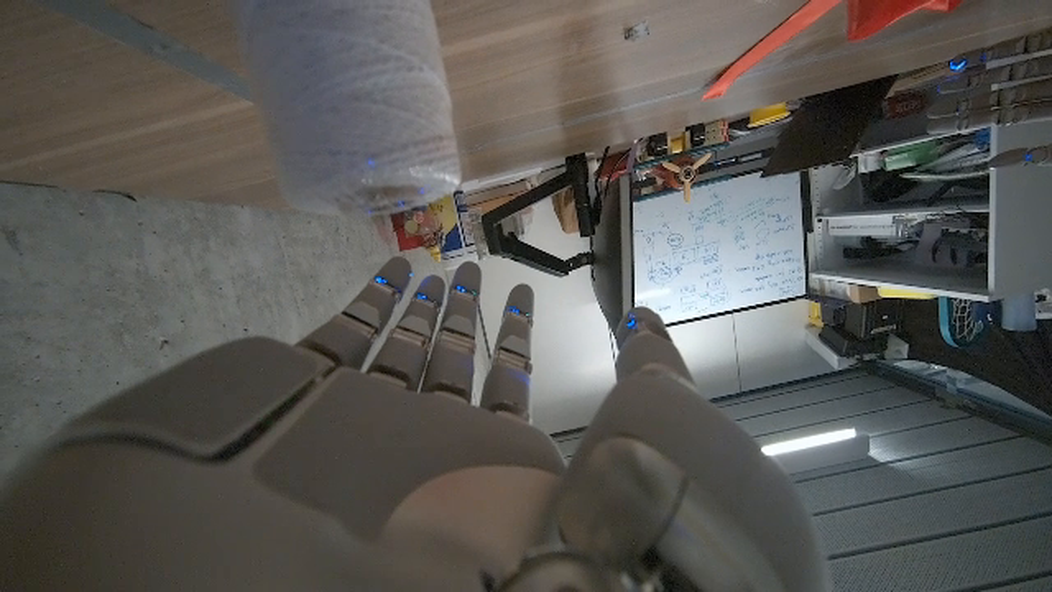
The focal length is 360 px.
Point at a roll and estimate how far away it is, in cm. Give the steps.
Position in the image: (349, 89)
Endpoints: (262, 113), (448, 88)
Apparent size = √((448 - 262)² + (113 - 88)²) = 188 px
Actual size ≈ 4.6 cm
Distance from the camera = focal length × actual size / apparent size = 360 × 4.6 / 188 = 8.8 cm
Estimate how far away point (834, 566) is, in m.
1.450
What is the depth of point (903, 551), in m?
1.437
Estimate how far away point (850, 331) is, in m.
2.196
